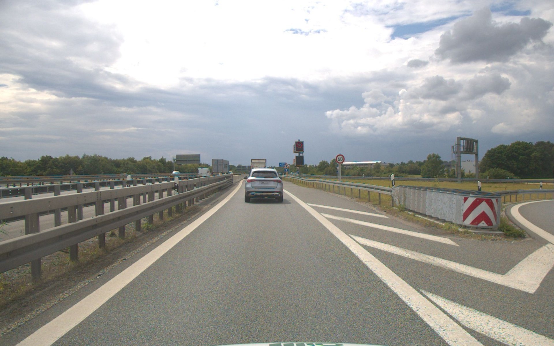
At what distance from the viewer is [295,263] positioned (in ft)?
25.5

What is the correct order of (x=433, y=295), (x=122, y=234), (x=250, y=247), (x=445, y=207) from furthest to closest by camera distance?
(x=445, y=207)
(x=122, y=234)
(x=250, y=247)
(x=433, y=295)

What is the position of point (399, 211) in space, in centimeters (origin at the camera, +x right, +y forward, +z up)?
(452, 1780, -152)

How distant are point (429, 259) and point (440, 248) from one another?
4.72 ft

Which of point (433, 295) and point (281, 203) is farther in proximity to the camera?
point (281, 203)

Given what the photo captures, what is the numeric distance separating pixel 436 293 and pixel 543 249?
5056mm

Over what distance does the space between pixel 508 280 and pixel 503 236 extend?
16.1 ft

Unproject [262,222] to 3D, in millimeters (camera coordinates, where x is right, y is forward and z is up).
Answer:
(-570, 14152, -1509)

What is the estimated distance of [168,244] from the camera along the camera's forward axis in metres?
9.91

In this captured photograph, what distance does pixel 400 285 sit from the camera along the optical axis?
252 inches

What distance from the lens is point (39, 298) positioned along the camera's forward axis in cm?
583

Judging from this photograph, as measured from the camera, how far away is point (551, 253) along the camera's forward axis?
9.20 metres

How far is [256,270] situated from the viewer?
7.22 m

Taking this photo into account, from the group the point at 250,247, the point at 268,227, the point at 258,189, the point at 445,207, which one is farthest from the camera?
the point at 258,189

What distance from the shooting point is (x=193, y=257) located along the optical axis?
8.37 m

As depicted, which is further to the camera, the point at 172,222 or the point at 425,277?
the point at 172,222

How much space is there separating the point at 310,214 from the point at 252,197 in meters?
5.03

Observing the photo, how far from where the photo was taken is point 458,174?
7952cm

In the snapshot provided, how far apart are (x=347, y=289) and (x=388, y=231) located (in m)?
6.36

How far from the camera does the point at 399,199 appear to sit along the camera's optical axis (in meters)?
17.9

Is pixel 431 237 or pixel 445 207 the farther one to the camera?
pixel 445 207

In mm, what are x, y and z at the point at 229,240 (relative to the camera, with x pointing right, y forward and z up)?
(-1179, 10569, -1517)

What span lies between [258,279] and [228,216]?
956 cm
